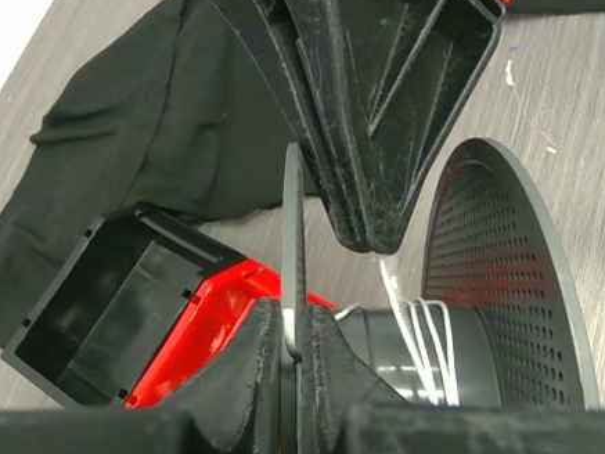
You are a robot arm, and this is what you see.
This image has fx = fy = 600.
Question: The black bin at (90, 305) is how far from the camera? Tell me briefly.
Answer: The black bin at (90, 305) appears at a camera distance of 54.4 cm.

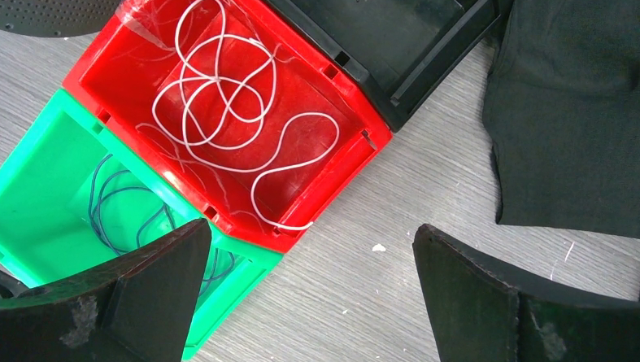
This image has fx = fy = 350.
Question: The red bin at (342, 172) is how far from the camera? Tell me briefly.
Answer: The red bin at (342, 172) appears at a camera distance of 25.1 cm.

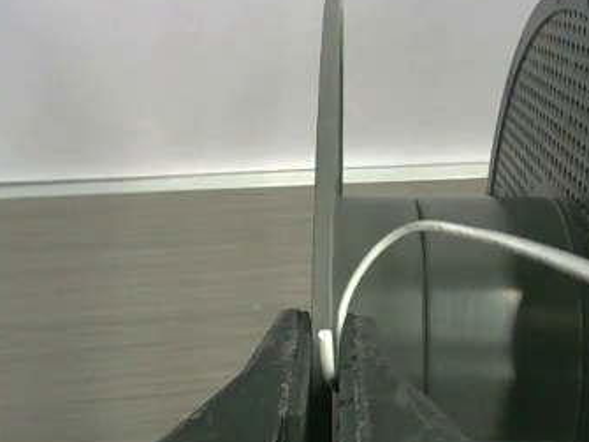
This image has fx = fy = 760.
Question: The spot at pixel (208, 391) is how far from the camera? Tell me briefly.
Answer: The spot at pixel (208, 391) appears at a camera distance of 70.4 cm.

